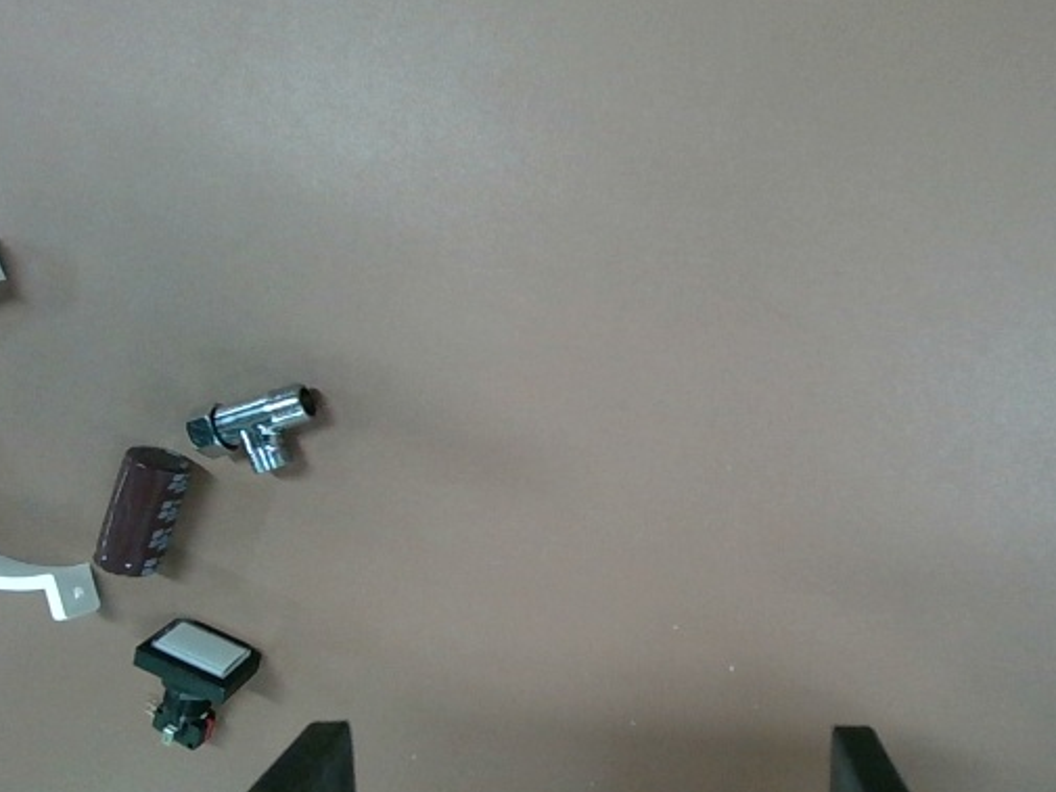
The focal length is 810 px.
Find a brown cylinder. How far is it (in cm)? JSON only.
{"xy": [143, 513], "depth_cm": 39.5}
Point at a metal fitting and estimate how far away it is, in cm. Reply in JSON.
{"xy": [262, 425], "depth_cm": 39.1}
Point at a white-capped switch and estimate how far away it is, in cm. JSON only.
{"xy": [195, 657], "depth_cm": 40.4}
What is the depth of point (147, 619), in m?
0.43
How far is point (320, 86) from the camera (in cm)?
38.2
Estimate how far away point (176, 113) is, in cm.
38.8
